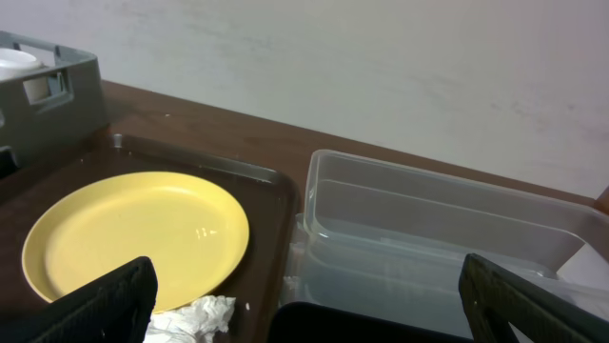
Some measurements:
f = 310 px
Q1. If this image is rotated 90 degrees clockwise, would the cup end up below or above the gripper?
(A) below
(B) above
A1. B

Q2. Seen from the camera, would moving leftward make the gripper's sideways miss of the cup worse?
(A) yes
(B) no
A2. B

Q3. Is the round yellow plate at 162,215 neither left of the centre nor in the exact middle of the photo?
(A) no
(B) yes
A3. A

